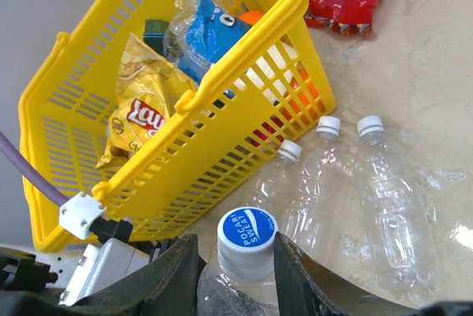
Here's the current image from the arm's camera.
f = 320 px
To bring the bottle cap at column 329, row 124 into the middle of the view after focusing on the white cap at column 247, row 229, should I tell the operator to pan left or right?
Right.
In a Ken Burns effect going from the bottle cap at column 329, row 124 to the white cap at column 247, row 229, does the view drift left or right?
Left.
Someone says the bottle cap at column 329, row 124 is farther from the camera than the white cap at column 247, row 229. Are they right?
Yes.
Stretching a string straight from the camera to each, which of the white cap at column 247, row 229 or the bottle cap at column 329, row 124 needs less string?
The white cap.
